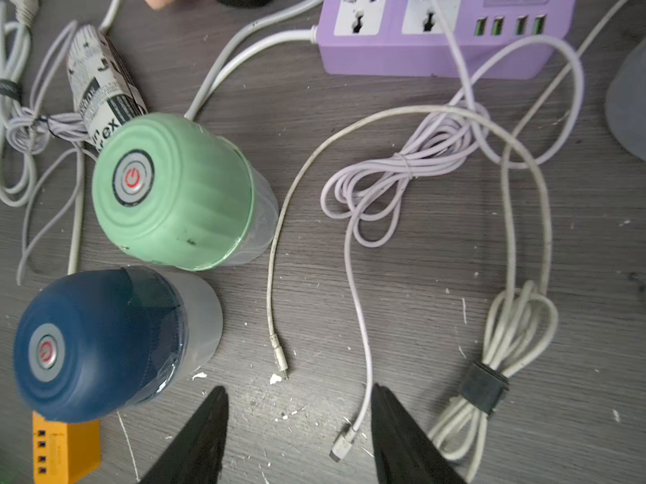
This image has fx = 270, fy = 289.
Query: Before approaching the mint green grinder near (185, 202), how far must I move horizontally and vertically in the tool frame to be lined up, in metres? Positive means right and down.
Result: [-0.060, -0.045]
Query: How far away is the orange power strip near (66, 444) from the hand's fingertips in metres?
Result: 0.300
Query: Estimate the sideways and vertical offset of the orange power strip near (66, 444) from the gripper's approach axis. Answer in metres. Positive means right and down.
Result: [-0.223, 0.182]
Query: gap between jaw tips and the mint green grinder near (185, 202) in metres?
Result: 0.100
